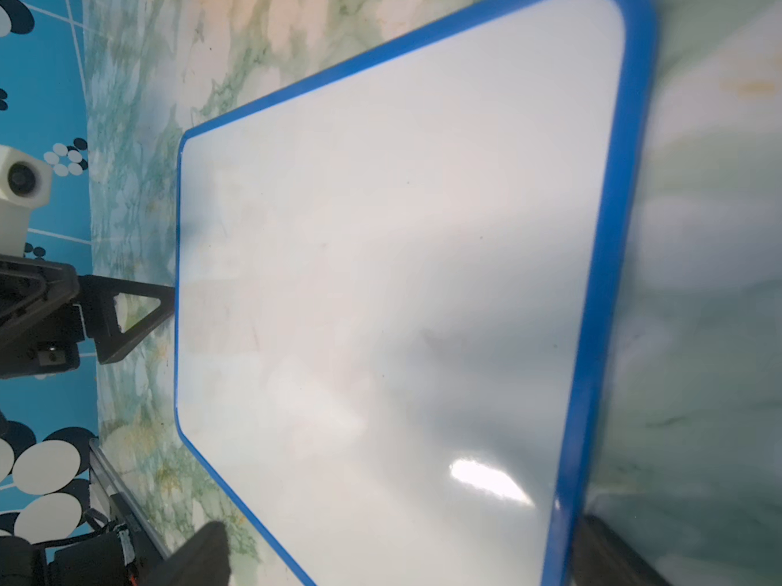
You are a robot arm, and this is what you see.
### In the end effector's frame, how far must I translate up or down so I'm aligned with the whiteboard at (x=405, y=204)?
Up: 6.3 centimeters.

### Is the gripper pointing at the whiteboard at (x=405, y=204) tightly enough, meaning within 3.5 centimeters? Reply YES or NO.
NO.

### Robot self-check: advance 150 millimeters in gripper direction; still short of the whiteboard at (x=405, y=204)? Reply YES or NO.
NO.

